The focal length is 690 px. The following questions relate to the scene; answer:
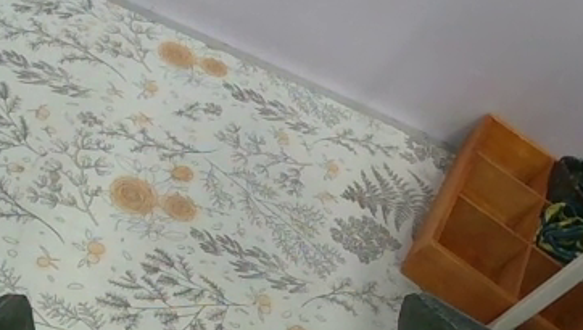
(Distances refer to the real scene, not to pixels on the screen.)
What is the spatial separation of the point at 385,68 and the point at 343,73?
4.6cm

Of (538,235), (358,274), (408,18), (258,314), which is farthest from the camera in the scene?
(408,18)

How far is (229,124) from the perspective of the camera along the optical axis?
2.204 ft

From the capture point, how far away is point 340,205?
0.666m

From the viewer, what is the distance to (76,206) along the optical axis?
1.725 feet

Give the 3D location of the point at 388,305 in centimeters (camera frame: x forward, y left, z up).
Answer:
(60.6, -8.3, -12.2)

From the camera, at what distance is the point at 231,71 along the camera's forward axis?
2.402 feet

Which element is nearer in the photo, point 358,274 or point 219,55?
point 358,274

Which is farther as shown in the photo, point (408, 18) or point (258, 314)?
point (408, 18)

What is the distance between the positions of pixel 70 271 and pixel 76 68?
0.224 metres

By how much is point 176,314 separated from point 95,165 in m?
0.148

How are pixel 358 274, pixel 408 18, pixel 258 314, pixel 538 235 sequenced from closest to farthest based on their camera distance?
pixel 258 314 → pixel 358 274 → pixel 538 235 → pixel 408 18

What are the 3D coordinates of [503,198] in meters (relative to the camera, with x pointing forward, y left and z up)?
(0.735, -0.216, -0.036)

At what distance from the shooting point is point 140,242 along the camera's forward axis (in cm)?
53.1

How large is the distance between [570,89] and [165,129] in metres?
0.448

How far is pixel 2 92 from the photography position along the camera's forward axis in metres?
0.572

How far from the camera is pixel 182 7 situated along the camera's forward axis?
0.754 metres

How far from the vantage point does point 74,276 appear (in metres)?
0.485

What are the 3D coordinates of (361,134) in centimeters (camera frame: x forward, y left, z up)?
(75.8, -7.3, 3.2)

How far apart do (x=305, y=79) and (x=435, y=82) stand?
0.145 m

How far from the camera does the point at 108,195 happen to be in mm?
548

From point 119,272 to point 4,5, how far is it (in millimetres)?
308

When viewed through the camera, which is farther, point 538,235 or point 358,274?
point 538,235
